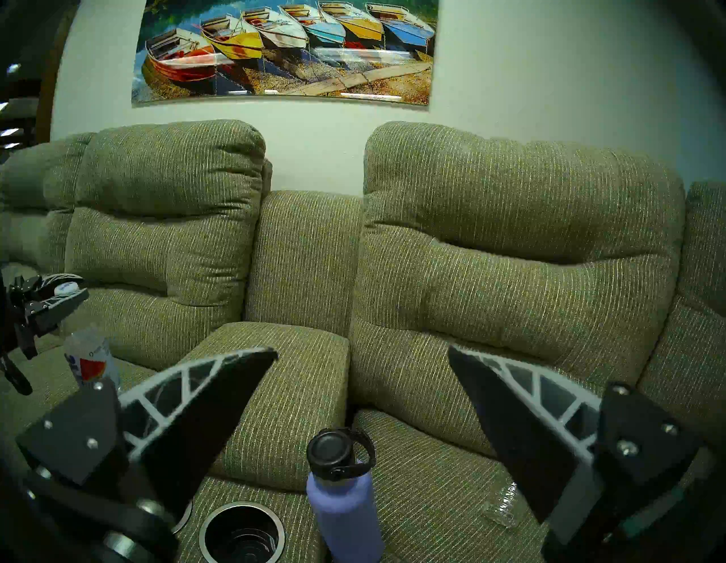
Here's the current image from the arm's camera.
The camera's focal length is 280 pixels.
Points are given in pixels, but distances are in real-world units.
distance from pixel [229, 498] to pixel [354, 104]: 107.3 centimetres
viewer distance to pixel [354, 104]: 89.7 centimetres
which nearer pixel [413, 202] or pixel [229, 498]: pixel [229, 498]
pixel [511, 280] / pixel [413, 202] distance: 25.2 centimetres
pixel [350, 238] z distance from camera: 73.5 centimetres
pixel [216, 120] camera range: 64.8 centimetres
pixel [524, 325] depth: 49.0 centimetres
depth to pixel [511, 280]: 51.4 centimetres
